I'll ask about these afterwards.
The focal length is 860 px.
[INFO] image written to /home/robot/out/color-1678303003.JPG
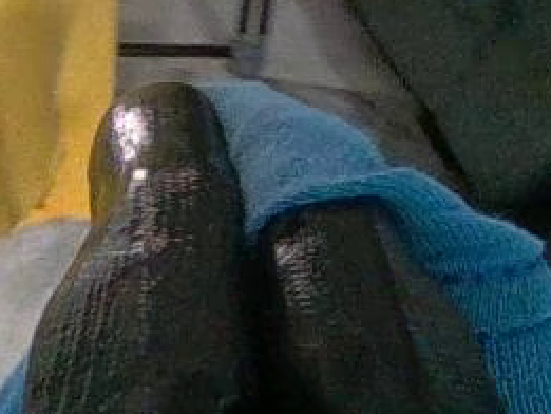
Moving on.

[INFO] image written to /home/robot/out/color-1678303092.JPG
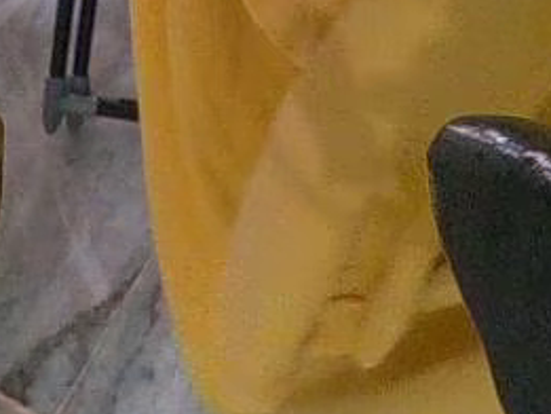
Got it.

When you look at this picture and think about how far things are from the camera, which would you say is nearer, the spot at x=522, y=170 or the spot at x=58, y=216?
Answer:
The spot at x=522, y=170.
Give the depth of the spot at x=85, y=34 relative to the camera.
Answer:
0.839 metres.
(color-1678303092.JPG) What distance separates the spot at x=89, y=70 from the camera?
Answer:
0.884 metres.
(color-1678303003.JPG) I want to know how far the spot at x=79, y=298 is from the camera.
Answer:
0.064 metres.
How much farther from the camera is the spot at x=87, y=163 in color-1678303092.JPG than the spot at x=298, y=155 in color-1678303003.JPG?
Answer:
0.790 metres.
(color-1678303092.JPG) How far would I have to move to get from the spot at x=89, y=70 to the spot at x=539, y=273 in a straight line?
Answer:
0.844 metres.
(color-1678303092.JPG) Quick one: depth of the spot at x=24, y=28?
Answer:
0.938 metres.
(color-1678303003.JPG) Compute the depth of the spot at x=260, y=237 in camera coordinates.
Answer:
0.073 metres.
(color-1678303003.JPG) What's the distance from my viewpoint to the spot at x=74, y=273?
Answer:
0.069 metres.
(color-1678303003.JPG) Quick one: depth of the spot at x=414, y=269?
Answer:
0.070 metres.
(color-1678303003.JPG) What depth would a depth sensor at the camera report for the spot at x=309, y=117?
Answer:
0.089 metres.
